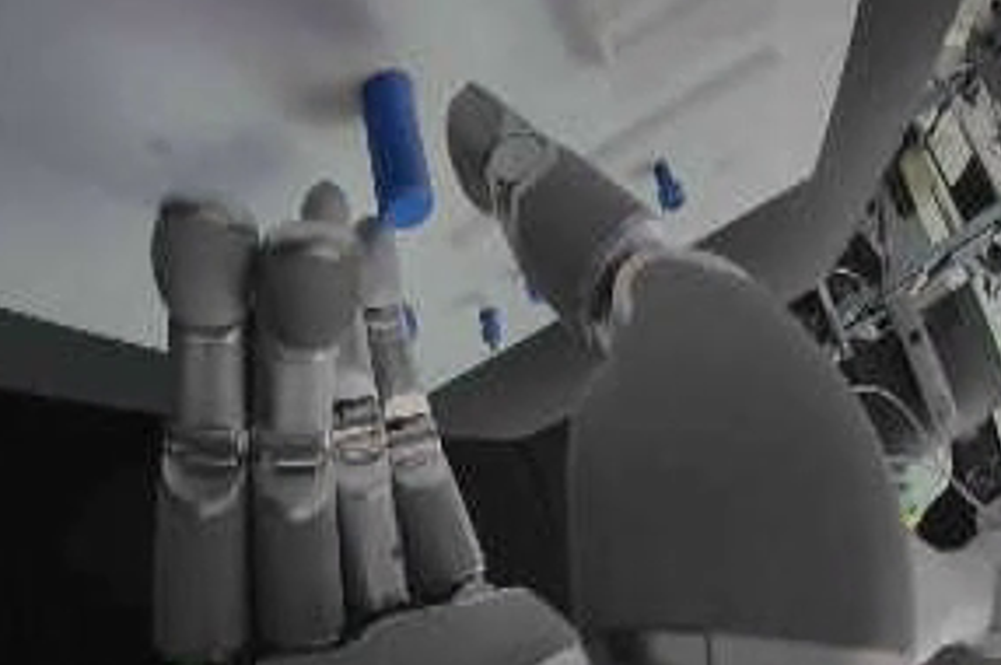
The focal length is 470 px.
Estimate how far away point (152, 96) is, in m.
0.117
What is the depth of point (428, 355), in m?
0.361
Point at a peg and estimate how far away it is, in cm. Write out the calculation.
Pixel: (397, 138)
Endpoints: (384, 70), (409, 230)
Size in the image = √((409 − 384)² + (230 − 70)²) = 162 px
Real size ≈ 4.7 cm
Distance = focal length × real size ÷ size in the image = 470 × 4.7 ÷ 162 = 13.6 cm
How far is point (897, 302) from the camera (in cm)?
102.9
